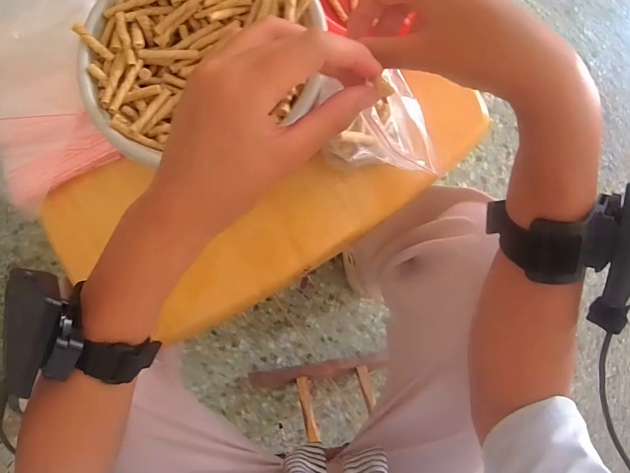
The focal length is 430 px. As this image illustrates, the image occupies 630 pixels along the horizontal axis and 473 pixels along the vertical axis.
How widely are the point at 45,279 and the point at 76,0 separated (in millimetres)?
270

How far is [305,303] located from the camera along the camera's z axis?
800 mm

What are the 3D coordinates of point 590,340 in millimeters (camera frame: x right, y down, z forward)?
(698, 276, 895)

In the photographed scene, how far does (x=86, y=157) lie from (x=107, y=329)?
0.576 feet

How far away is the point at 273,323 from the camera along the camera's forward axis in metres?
0.800

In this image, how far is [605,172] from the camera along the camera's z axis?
861 millimetres

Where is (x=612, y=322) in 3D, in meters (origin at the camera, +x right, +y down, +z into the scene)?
(0.178, 0.054, 0.206)

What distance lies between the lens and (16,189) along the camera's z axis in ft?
1.007

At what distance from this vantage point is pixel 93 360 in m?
0.204

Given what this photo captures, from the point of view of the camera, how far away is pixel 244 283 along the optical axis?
35.7cm

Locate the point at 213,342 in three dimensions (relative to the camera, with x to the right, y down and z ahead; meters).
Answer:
(-0.193, 0.206, 0.792)

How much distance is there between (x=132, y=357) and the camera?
0.221 metres

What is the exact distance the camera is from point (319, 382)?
0.825m

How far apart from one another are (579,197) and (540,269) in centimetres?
4.3

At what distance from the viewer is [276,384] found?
31.48 inches
